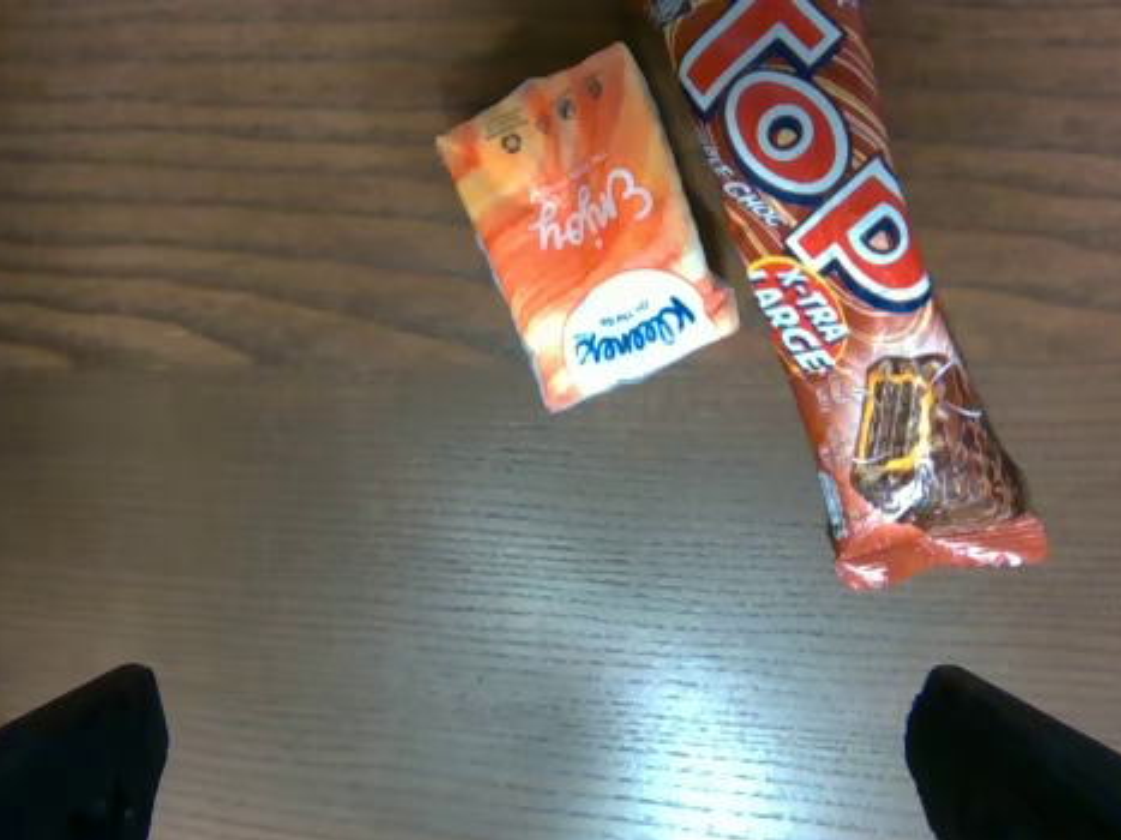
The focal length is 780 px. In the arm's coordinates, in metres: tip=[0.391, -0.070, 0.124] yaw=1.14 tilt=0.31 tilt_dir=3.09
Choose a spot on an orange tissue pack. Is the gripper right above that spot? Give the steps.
Orange tissue pack: at (562, 169)
Spot straight below the gripper: (583, 475)
Error right in the picture ≈ -0.005 m
Error up in the picture ≈ 0.080 m
Picture right, in the arm's axes = (cos(yaw), sin(yaw)) = (cos(1.14), sin(1.14)) = (0.418, 0.909)
Picture up, in the arm's axes = (-sin(yaw), cos(yaw)) = (-0.909, 0.418)
Move = error right × picture right + error up × picture up = -0.005 × (0.418, 0.909) + 0.080 × (-0.909, 0.418) = (-0.075, 0.029) m
Goal = tip + move = (0.391, -0.070) + (-0.075, 0.029) = (0.316, -0.041) m
Distance to move = √((-0.075)² + 0.029²) = 0.080 m
Lined up (within 0.02 m)? 0.080 ≥ 0.02, so no
